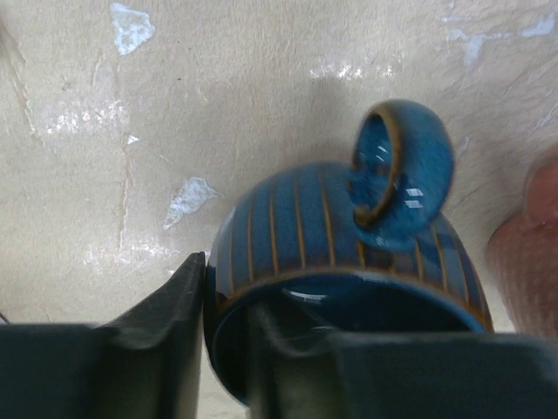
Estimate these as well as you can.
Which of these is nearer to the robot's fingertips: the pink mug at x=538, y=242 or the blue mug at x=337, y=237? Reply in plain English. Between the pink mug at x=538, y=242 and the blue mug at x=337, y=237, the end effector is closest to the blue mug.
